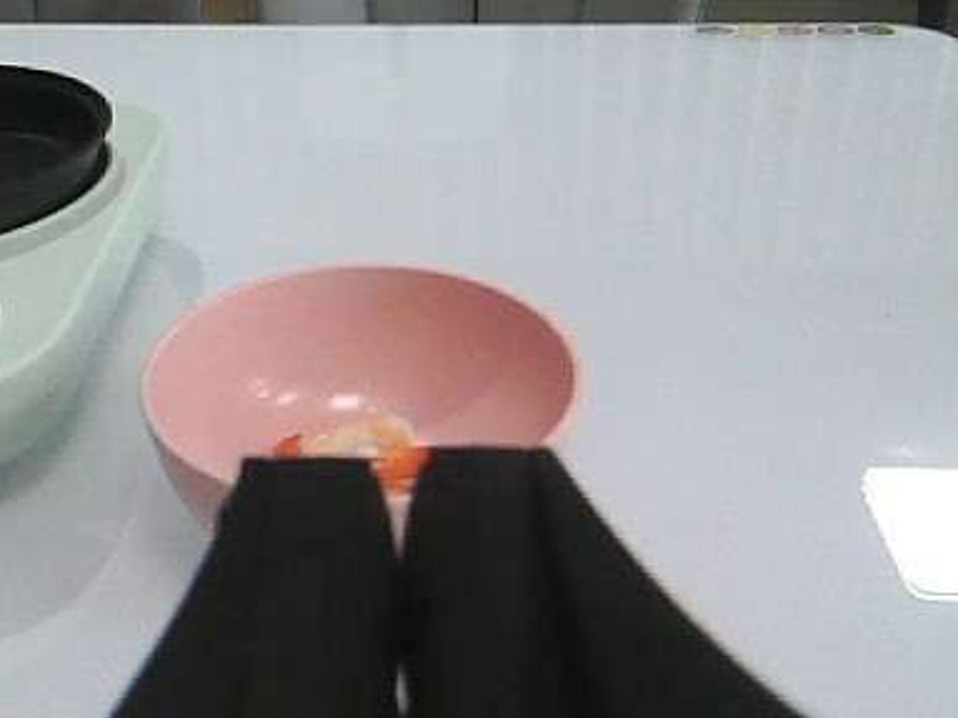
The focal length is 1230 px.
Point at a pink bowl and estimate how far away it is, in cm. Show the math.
Position in the image: (303, 351)
Edges: (149, 422), (553, 327)
Size in the image = √((553 − 149)² + (422 − 327)²) = 415 px
Actual size ≈ 13.1 cm
Depth = focal length × actual size ÷ size in the image = 1230 × 13.1 ÷ 415 = 38.8 cm
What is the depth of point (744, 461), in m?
0.42
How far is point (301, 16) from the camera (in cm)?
129.4
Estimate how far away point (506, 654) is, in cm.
8.7
